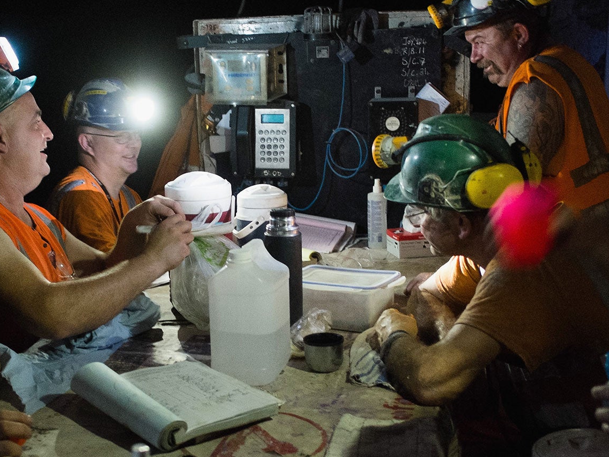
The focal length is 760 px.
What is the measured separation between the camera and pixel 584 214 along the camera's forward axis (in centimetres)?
236

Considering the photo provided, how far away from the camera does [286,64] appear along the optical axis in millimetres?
5087

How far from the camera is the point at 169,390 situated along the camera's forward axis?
212cm

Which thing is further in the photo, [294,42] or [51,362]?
[294,42]

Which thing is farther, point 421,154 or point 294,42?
point 294,42

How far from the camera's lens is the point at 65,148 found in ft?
23.1

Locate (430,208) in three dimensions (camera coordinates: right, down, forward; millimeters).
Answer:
(418, -65, 2587)

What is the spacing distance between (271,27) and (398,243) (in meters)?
1.83

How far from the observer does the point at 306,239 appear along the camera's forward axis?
14.9ft

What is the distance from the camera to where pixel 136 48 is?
7087mm

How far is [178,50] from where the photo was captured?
24.1 feet

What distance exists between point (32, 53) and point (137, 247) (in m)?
3.70

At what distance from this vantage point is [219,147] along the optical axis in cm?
521

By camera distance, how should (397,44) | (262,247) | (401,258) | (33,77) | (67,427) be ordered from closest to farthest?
1. (67,427)
2. (262,247)
3. (33,77)
4. (401,258)
5. (397,44)

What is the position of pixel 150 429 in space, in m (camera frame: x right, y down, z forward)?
(-0.39, 0.50, 1.86)

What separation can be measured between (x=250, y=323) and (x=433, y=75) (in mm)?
3026

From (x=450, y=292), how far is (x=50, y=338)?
1540 millimetres

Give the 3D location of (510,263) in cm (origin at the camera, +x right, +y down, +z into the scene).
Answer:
(60, 10, 227)

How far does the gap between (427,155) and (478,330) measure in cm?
63

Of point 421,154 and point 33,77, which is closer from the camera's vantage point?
point 421,154

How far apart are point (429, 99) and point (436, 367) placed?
3047 millimetres

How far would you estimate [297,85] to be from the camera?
5125mm

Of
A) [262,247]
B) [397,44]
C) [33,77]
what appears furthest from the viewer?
[397,44]
